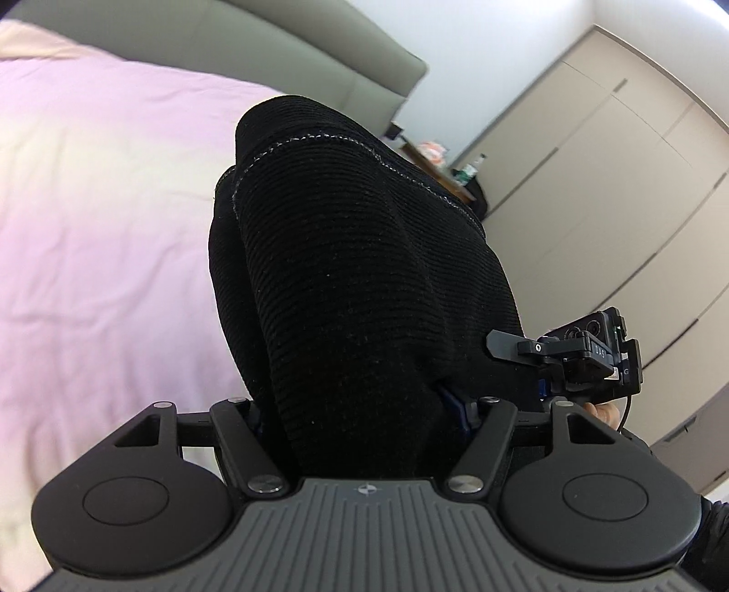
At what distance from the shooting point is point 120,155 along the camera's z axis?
1.054ft

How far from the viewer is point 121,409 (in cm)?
19.4

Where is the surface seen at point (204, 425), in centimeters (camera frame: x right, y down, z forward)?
(-4.8, 3.7, 8.8)

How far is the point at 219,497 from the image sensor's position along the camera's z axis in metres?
0.052

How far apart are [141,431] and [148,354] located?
20.1 centimetres

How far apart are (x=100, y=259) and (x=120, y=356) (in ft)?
0.329

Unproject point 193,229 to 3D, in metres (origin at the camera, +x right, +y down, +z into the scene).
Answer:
(-0.201, -0.082, 0.353)

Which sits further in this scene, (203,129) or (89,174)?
(203,129)

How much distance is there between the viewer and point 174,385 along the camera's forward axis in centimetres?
24.1

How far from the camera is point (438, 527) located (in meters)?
0.046

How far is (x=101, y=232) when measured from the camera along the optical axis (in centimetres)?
25.6

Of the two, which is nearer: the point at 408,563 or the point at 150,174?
the point at 408,563

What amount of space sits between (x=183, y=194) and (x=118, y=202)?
97 mm

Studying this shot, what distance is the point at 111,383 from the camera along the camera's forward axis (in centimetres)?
19.9

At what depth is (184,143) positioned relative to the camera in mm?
429

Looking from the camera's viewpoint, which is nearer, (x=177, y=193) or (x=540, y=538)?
(x=540, y=538)

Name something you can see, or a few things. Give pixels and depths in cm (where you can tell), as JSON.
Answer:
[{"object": "pink bed sheet", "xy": [105, 227], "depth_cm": 26.1}, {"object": "black ribbed pants", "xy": [364, 283]}, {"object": "grey headboard", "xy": [227, 41]}]

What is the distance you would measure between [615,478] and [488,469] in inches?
1.18
